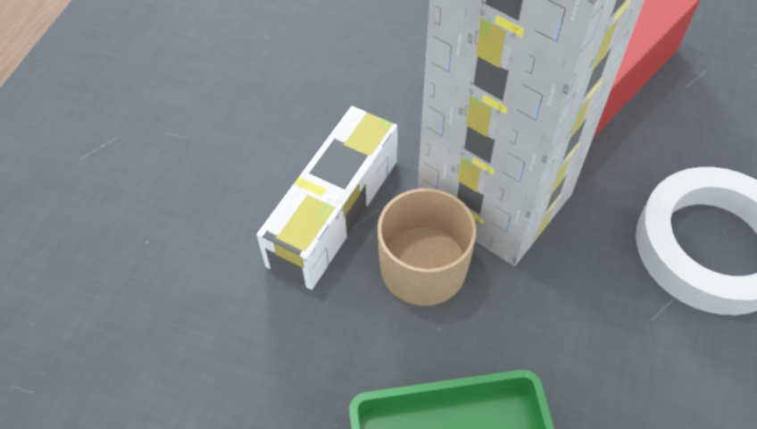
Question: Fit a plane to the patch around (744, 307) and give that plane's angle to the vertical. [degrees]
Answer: 0°

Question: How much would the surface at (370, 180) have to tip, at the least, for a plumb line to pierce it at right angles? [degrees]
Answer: 90°

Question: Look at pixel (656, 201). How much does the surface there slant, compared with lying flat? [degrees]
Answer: 0°

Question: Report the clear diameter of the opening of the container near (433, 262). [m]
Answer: 0.062 metres

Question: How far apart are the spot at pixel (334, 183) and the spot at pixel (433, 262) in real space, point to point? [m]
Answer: 0.092 metres

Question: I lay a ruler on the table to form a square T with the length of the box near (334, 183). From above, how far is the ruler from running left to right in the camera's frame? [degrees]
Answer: 29°

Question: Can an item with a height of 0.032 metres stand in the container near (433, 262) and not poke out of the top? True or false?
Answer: true

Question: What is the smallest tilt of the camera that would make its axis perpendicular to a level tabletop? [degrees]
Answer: 33°

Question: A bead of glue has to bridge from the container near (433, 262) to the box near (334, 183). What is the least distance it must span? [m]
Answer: 0.029 metres

